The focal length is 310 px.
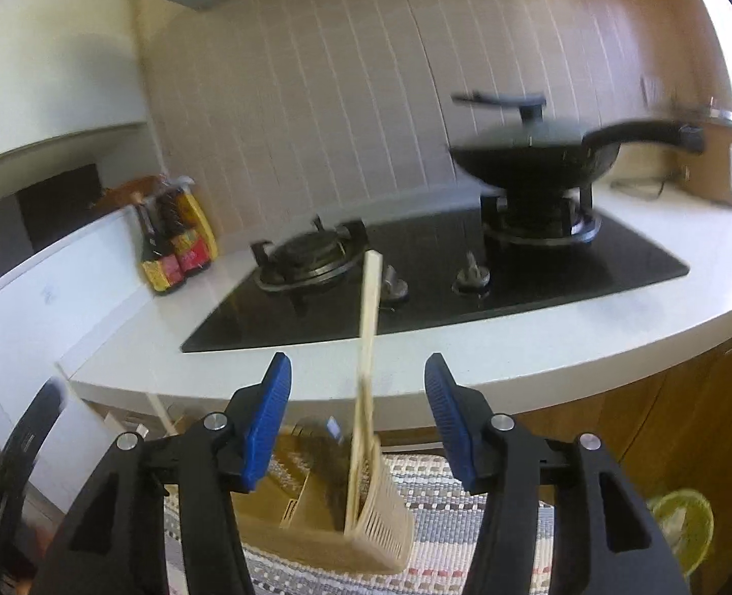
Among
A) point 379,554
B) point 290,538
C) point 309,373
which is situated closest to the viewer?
point 290,538

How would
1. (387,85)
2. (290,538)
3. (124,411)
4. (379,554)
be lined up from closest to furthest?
(290,538)
(379,554)
(124,411)
(387,85)

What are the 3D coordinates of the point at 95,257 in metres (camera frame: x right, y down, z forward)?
(-0.626, -0.087, 0.518)

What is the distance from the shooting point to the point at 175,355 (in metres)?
0.39

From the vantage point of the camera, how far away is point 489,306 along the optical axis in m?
0.31

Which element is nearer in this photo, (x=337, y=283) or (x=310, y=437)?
(x=310, y=437)

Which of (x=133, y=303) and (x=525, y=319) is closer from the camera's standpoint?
(x=525, y=319)

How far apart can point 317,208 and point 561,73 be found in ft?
2.43

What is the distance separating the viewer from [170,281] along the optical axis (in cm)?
65.1

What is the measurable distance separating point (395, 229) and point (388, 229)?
1.5 cm

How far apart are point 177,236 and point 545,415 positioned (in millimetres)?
830

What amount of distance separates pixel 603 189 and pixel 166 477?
87.8 centimetres

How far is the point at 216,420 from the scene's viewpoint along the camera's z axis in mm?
77

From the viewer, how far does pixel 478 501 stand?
229mm

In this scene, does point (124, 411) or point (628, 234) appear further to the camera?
point (124, 411)

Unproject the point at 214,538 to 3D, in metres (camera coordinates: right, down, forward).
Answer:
(-0.029, 0.047, 0.042)

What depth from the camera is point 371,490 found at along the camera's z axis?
145 mm

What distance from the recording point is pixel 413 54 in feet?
1.83

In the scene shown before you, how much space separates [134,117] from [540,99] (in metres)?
1.00

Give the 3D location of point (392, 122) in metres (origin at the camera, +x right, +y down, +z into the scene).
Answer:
(0.064, -0.410, 0.652)

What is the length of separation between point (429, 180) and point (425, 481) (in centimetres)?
65.1

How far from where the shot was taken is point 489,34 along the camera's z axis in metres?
0.50

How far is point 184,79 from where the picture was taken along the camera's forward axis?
61.9cm
